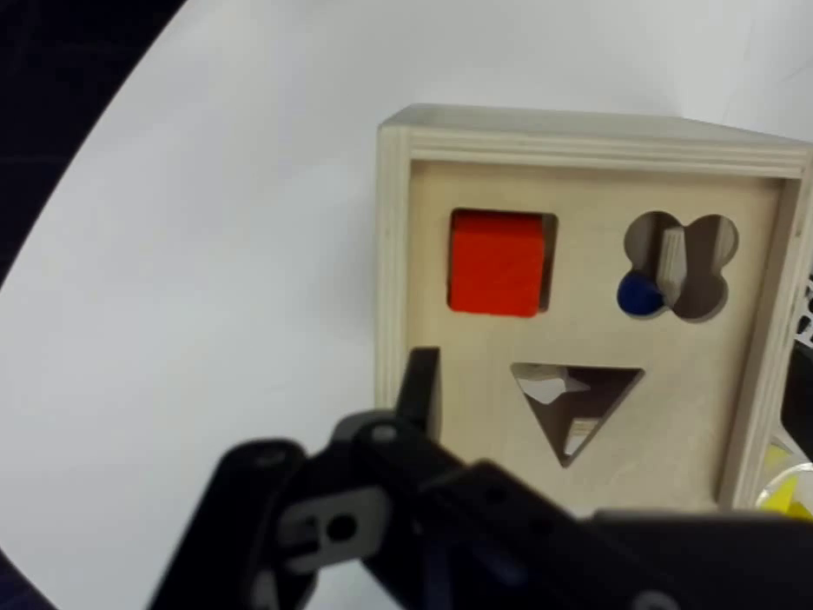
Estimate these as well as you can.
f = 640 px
How far should the jaws open to grab the orange block?
Options: 31 mm | 20 mm
31 mm
i need the depth for the wooden toy box
Options: 105 mm | 221 mm
221 mm
How far does the camera sit from the orange block?
Options: 44 mm | 203 mm | 95 mm | 21 mm
203 mm
